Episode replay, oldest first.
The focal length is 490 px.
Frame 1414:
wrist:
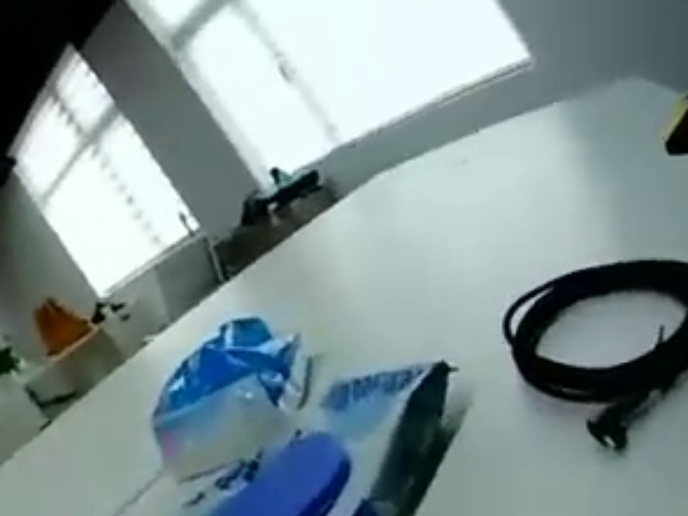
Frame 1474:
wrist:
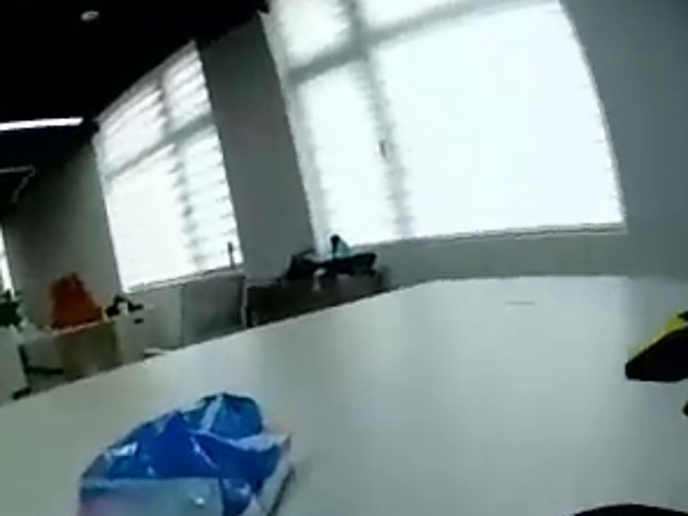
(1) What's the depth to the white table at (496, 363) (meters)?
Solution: 0.57 m.
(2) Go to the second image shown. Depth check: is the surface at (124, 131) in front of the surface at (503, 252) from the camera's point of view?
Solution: No.
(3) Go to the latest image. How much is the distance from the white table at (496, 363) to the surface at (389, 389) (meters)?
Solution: 0.15 m.
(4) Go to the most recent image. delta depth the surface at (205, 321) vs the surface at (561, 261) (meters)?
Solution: 0.34 m.
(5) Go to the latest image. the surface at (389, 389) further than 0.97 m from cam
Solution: No.
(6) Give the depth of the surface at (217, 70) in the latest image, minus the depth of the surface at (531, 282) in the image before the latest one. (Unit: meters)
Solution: 2.97 m.
